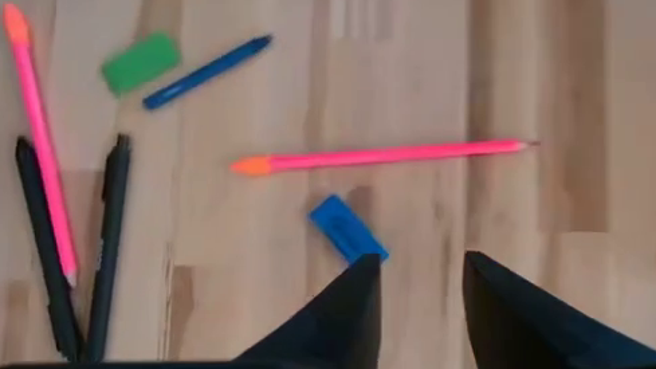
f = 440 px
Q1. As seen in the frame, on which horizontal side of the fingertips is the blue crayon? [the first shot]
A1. left

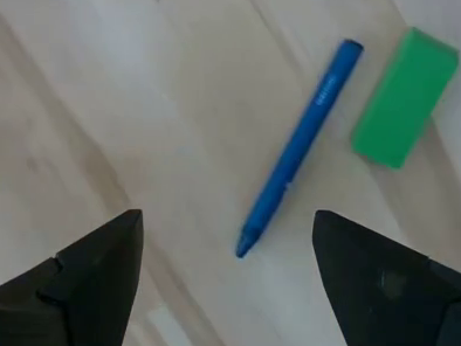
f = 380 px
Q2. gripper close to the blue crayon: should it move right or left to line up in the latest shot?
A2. right

